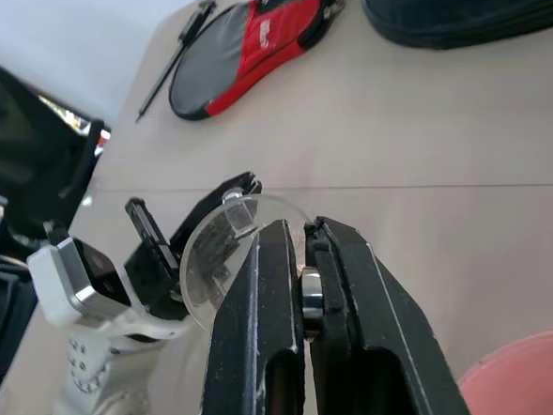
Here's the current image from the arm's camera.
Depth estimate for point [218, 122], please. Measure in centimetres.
46.2 cm

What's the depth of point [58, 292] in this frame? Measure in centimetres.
19.1 cm

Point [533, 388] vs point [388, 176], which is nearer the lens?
point [533, 388]

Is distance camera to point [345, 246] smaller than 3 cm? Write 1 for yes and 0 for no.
0

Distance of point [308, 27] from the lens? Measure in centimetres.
37.9 cm

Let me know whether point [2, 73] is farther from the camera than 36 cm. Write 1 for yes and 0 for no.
1

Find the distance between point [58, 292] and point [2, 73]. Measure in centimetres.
98.1 cm

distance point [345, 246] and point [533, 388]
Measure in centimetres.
14.5 cm

